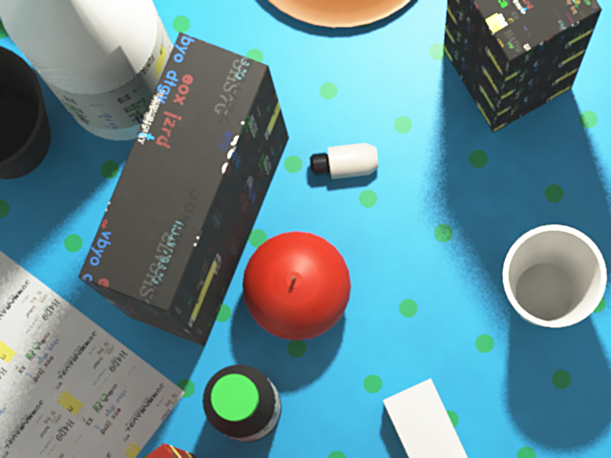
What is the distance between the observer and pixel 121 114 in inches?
53.58

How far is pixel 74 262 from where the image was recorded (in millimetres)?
1431

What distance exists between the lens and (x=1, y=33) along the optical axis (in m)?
1.459

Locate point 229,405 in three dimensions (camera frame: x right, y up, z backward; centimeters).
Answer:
(-4.9, -11.5, -129.8)

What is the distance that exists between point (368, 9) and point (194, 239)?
309 mm

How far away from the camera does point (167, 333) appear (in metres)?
1.420

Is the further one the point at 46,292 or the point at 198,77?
the point at 46,292

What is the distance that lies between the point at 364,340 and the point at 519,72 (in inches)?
9.89

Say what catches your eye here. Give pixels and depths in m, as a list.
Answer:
- box (517, 52): 1.213 m

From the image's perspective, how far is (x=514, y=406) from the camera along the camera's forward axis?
1.401 metres

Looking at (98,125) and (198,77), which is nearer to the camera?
(198,77)

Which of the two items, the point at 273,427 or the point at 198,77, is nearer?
the point at 198,77

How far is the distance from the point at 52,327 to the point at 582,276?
14.82 inches

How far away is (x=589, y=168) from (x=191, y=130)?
1.137 feet

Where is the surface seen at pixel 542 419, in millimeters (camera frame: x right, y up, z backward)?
(166, -133, -1399)

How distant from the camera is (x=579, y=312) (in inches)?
52.46

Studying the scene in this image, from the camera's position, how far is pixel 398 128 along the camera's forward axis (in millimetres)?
1434

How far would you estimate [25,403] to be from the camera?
4.650ft
